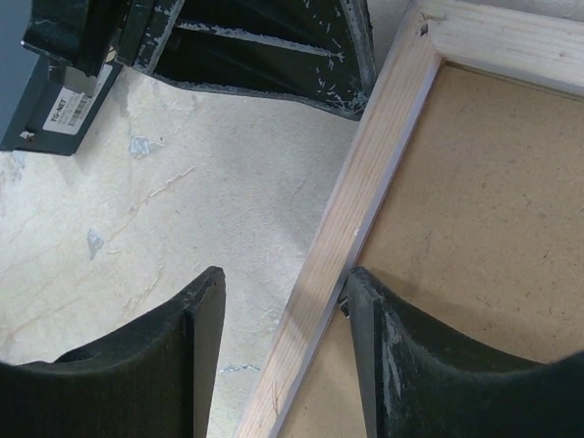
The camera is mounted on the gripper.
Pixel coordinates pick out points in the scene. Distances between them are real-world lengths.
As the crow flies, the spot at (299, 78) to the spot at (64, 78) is 69 mm.
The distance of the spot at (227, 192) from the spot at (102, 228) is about 100 mm.
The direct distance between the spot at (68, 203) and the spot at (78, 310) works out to 69 mm.
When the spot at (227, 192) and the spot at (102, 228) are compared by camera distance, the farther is the spot at (102, 228).
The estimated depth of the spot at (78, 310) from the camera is 268 mm.
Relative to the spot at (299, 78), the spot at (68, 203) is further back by 134 mm.
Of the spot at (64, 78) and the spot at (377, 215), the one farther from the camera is the spot at (377, 215).
